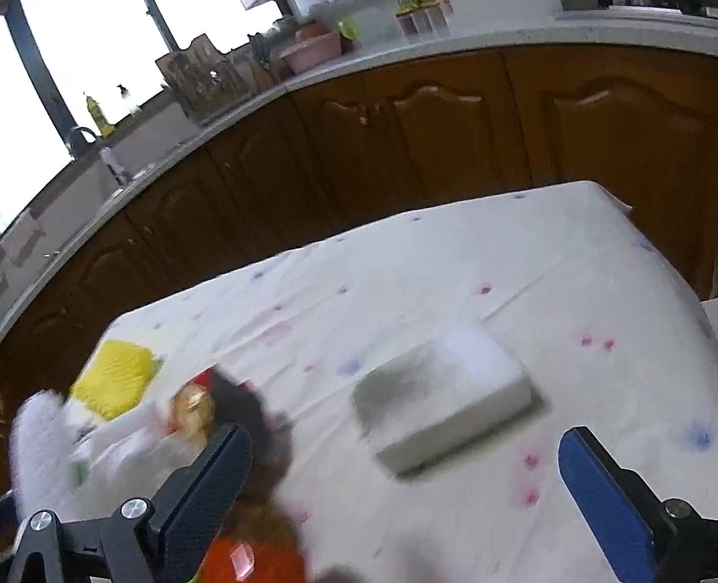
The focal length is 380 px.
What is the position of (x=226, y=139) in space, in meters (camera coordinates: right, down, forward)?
(-0.453, -0.513, 1.173)

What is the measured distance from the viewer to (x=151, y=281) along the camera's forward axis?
1.142 meters

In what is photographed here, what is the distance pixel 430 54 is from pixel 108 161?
128.2cm

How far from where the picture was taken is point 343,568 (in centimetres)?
14.3

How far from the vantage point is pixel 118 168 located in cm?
127.4

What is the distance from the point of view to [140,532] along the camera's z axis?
0.059 meters

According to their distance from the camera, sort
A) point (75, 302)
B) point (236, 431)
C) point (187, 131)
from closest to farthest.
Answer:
point (236, 431)
point (75, 302)
point (187, 131)

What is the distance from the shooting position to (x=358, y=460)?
0.610ft

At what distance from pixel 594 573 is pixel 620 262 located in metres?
0.179

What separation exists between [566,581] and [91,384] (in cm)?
45.8

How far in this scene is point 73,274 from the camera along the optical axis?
993 mm

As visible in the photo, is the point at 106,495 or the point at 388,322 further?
the point at 388,322

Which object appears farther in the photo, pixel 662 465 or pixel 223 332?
pixel 223 332

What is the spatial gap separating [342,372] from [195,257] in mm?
1124

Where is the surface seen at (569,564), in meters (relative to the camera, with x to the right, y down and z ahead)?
(0.079, 0.106, 0.105)

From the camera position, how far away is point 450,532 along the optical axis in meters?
0.138

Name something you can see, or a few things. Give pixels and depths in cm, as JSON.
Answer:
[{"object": "white block", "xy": [445, 396], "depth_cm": 16.3}, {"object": "orange wrapper", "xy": [252, 577], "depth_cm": 11.1}]

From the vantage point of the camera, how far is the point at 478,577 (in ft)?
0.387
